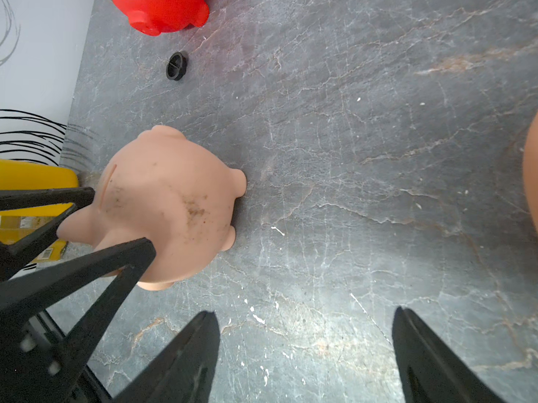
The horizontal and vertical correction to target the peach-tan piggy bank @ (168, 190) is 10.2 centimeters to the left and 0.4 centimeters up.
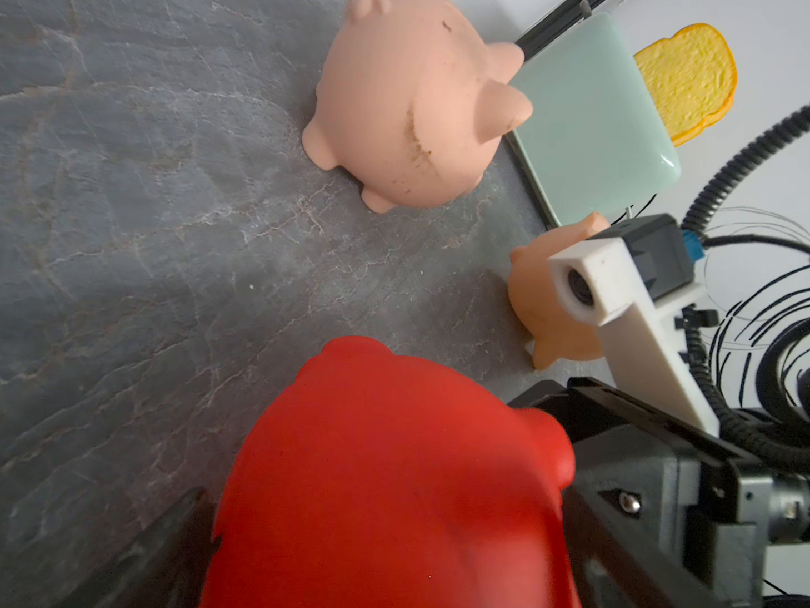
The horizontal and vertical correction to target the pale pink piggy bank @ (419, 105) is 1.7 centimeters to the right and 7.8 centimeters up.
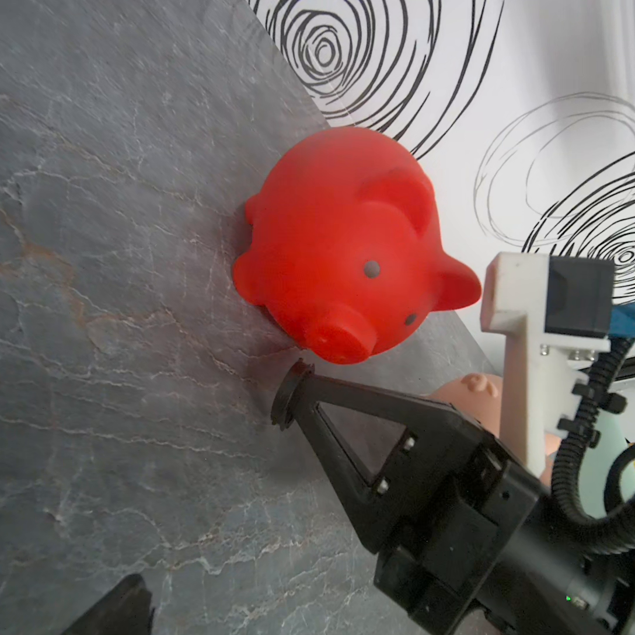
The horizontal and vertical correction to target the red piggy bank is 0.7 centimeters to the right and 4.2 centimeters up.
